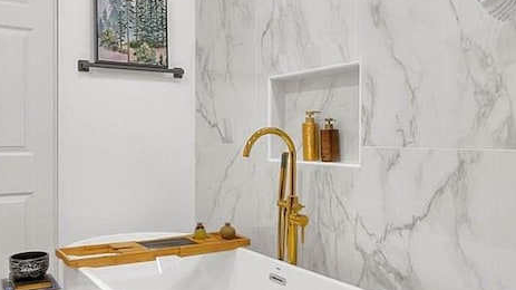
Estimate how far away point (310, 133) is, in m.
2.117
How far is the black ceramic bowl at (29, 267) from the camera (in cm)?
226.4
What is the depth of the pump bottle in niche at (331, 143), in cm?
205.3
